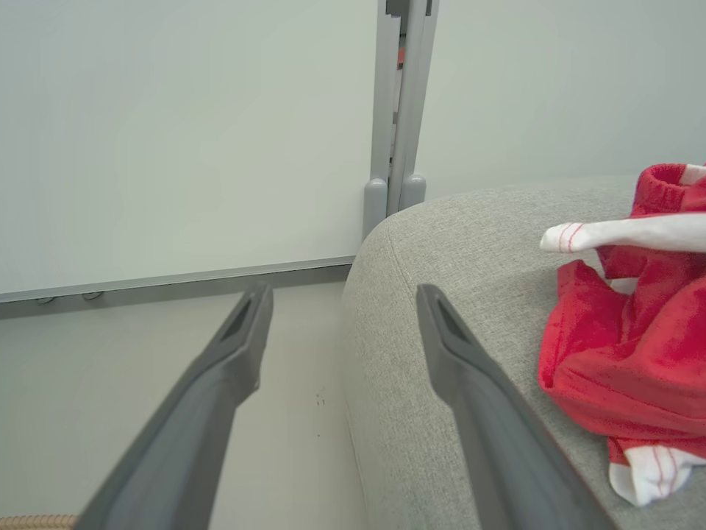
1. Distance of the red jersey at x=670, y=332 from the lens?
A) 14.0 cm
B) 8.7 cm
A) 14.0 cm
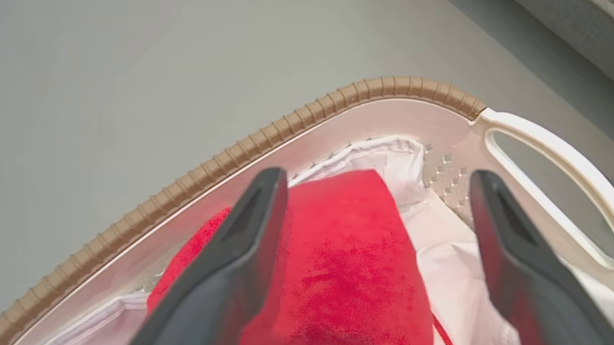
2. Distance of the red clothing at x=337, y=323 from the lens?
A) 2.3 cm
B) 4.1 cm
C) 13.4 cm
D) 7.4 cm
C) 13.4 cm
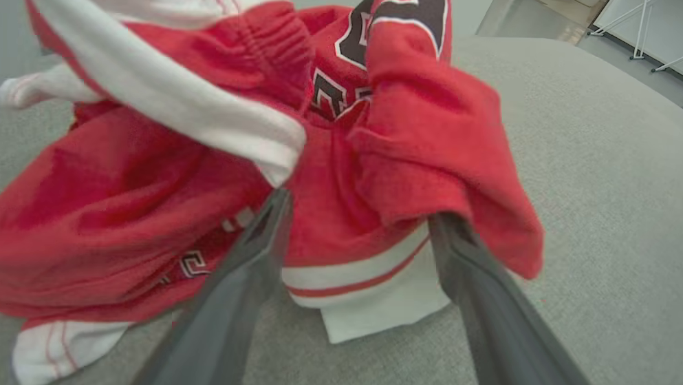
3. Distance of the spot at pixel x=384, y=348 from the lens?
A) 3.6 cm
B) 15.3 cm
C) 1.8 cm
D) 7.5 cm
B) 15.3 cm
